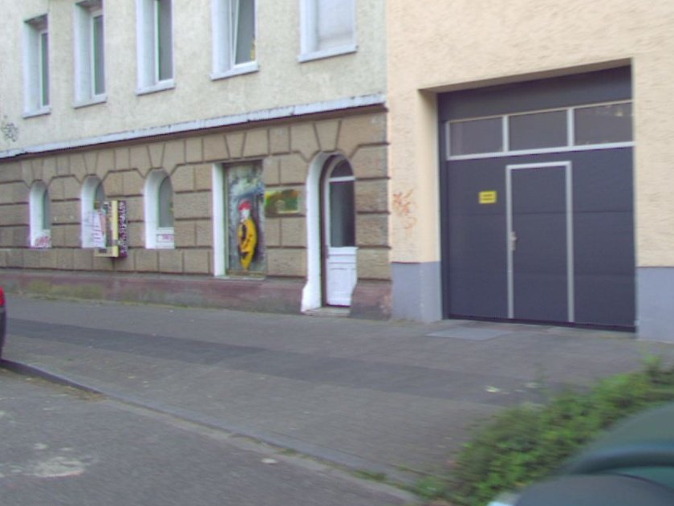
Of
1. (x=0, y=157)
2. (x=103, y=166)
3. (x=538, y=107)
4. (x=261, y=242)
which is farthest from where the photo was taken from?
(x=0, y=157)

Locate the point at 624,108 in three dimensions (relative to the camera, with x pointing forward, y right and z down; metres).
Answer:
(8.97, 3.37, -1.66)

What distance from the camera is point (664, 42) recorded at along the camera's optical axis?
8.13 meters

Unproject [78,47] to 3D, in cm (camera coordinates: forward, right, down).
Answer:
(1702, -512, -404)

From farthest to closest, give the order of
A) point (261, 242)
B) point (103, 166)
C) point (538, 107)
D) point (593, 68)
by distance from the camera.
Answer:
point (103, 166) > point (261, 242) > point (538, 107) > point (593, 68)

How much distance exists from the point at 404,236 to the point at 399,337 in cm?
162

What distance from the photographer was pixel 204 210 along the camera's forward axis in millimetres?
14045

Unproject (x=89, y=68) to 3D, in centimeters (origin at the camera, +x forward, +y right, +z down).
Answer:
(1712, -493, -365)

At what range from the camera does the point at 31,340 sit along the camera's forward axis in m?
12.0

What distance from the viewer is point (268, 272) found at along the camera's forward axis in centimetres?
1285

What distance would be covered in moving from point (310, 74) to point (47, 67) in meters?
7.98

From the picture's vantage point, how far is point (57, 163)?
1746 cm

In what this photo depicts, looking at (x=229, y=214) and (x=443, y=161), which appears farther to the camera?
(x=229, y=214)

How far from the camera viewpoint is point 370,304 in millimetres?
11248

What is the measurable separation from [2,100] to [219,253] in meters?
8.22

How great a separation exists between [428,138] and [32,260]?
429 inches

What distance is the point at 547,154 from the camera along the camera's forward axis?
9717 mm

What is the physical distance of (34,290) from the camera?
59.3ft

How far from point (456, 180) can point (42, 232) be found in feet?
36.4

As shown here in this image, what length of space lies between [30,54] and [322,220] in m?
9.53

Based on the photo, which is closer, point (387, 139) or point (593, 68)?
point (593, 68)

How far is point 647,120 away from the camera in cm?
828

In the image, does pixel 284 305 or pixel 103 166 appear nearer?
pixel 284 305
